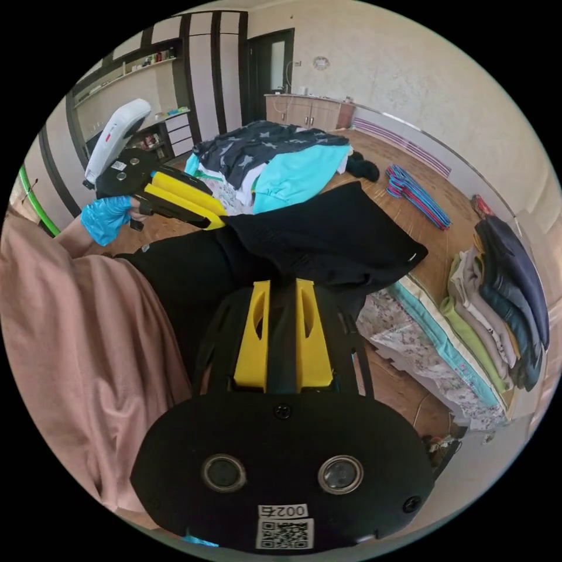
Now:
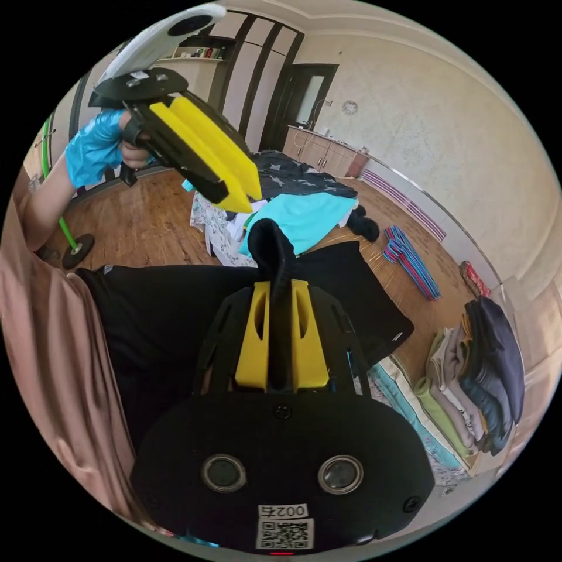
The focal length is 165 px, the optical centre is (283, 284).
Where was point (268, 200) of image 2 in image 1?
[267, 162]
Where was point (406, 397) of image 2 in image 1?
[434, 317]
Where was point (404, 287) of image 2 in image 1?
[414, 218]
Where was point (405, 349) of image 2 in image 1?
[424, 271]
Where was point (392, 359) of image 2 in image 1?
[412, 279]
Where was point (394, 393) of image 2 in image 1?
[421, 313]
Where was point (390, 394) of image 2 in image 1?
[418, 316]
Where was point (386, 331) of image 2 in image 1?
[401, 254]
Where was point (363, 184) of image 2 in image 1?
[356, 133]
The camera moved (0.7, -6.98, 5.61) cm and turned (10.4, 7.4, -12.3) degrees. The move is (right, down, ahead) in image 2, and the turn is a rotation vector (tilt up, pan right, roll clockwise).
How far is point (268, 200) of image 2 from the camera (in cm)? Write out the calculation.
Match in image 1: (267, 162)
Lens distortion: too large to triangulate
Depth: about 49.9 cm
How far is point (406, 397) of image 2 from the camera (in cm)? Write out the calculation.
Match in image 1: (434, 317)
Lens distortion: too large to triangulate
Depth: about 31.6 cm
